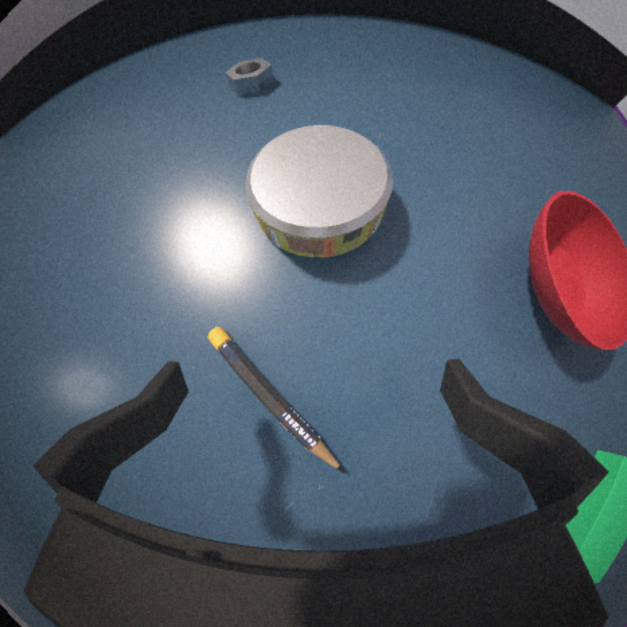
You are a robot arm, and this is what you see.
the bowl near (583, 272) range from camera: 178 millimeters
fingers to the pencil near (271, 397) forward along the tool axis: 28 millimeters
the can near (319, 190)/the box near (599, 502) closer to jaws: The can
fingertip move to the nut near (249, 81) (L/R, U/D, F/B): Left: 65 millimeters; up: 182 millimeters; forward: 170 millimeters
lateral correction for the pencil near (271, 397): Left
